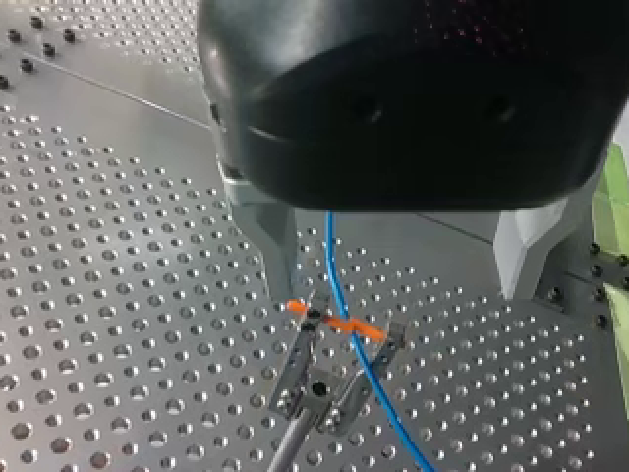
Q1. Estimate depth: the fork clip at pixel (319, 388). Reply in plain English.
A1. 0.217 meters, roughly.

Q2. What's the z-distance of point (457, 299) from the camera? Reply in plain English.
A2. Roughly 0.437 meters.

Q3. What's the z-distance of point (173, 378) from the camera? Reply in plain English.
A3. Roughly 0.336 meters from the viewpoint.

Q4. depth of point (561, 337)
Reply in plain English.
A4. Its depth is about 0.439 meters.

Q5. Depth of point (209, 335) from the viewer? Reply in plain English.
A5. Its depth is about 0.362 meters.

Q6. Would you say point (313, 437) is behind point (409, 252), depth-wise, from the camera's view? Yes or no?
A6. No.

